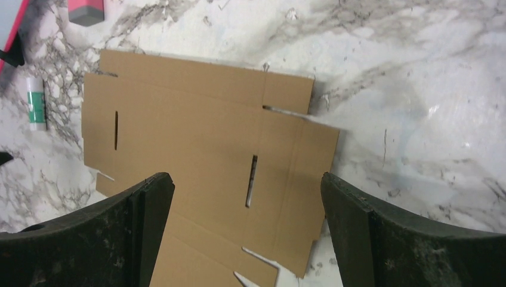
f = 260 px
(1) In the camera image, does the pink eraser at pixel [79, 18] fail to be on the gripper's right?
Solution: Yes.
(2) Which side should I shove the pink eraser from, right or left, so it slides out of the frame across the closer side edge?
Solution: Right.
